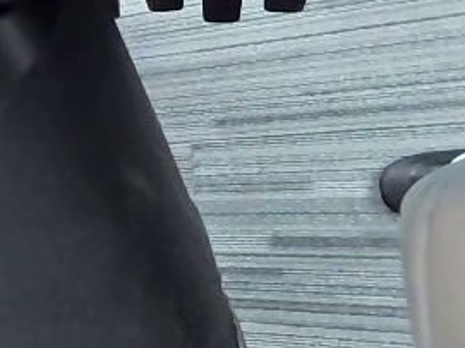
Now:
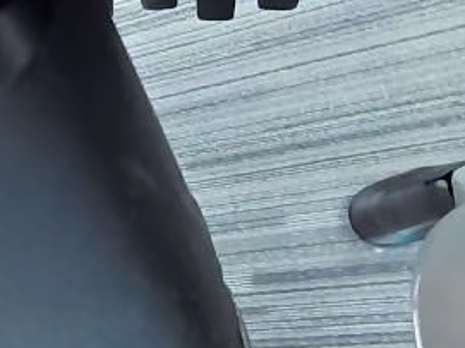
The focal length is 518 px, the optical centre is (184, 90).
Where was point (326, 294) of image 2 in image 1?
[345, 262]
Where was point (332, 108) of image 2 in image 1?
[372, 78]
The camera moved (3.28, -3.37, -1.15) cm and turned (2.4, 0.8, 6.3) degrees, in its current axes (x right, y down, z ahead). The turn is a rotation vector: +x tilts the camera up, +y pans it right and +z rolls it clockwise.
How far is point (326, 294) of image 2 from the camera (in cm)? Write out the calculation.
Match in image 1: (345, 262)
Lens distortion: small
Corrected for the turn = (345, 262) rotated by (-2.4, -0.8, -6.3) degrees = (359, 267)
Shift in x = 359 - 326 = 33 px
Pixels from centre = 359 - 184 = 175 px
Depth = (focal length × move right - pixels from centre × move ahead) / shift = (518 × 3.28 - 175 × (-1.15)) / 33 = (1699.04 - (-201.25)) / 33 = 1900.29 / 33 = 57.6 cm
